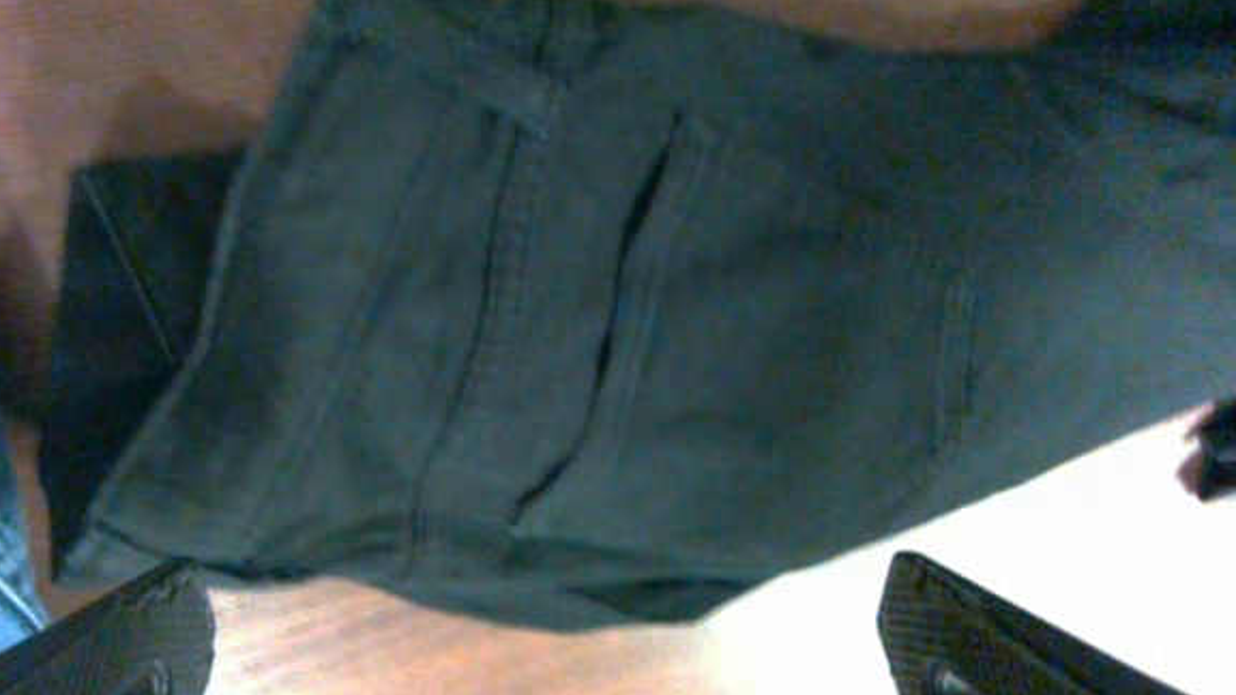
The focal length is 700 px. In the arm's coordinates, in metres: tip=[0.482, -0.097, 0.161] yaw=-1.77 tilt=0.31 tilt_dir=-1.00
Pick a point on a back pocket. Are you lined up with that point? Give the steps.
Back pocket: at (786, 367)
Going straight down, the gripper lands at: (448, 339)
Offset right in the image ≈ 0.134 m
Offset up in the image ≈ -0.019 m
Image right, in the arm's axes = (cos(yaw), sin(yaw)) = (cos(-1.77), sin(-1.77)) = (-0.198, -0.980)
Image up, in the arm's axes = (-sin(yaw), cos(yaw)) = (0.980, -0.198)
Move = offset right × image right + offset up × image up = 0.134 × (-0.198, -0.980) + (-0.019) × (0.980, -0.198) = (-0.045, -0.128) m
Target = tip + move = (0.482, -0.097) + (-0.045, -0.128) = (0.437, -0.225) m
Length of the move = √((-0.045)² + (-0.128)²) = 0.136 m
Lined up (within 0.02 m)? 0.136 ≥ 0.02, so no
